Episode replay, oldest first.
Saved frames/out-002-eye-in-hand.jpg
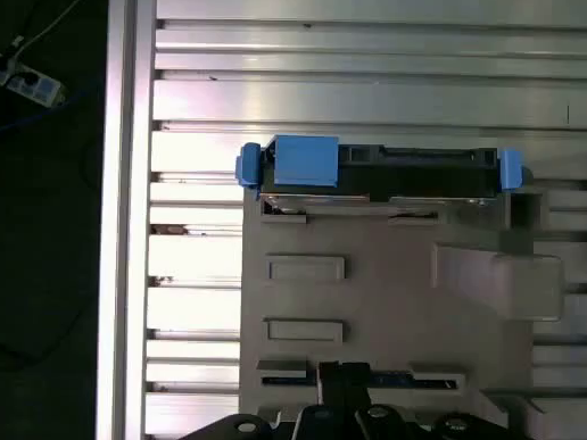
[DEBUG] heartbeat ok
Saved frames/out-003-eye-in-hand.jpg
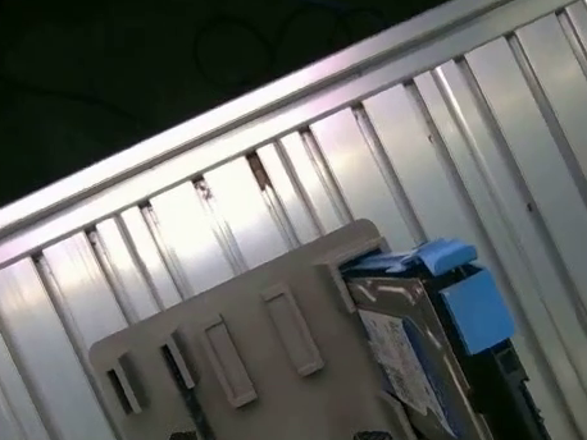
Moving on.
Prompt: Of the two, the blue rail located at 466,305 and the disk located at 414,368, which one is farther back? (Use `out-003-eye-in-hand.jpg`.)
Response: disk

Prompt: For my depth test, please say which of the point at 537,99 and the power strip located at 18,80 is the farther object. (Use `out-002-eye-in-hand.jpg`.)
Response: power strip located at 18,80

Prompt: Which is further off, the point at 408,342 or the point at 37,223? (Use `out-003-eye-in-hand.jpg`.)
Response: point at 37,223

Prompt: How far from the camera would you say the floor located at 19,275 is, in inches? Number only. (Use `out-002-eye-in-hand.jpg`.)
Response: 47.6

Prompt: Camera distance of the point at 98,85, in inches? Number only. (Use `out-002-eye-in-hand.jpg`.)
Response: 47.7

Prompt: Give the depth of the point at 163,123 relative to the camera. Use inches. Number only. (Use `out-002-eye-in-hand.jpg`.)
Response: 14.0

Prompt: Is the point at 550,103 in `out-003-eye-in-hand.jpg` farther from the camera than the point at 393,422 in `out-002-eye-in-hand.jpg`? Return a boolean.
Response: True

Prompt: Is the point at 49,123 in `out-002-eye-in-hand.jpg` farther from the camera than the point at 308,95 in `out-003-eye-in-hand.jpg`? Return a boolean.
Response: True

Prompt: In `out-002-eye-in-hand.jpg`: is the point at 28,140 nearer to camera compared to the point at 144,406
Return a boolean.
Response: False

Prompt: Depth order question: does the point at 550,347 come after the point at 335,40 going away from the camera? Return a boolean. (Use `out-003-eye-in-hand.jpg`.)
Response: False

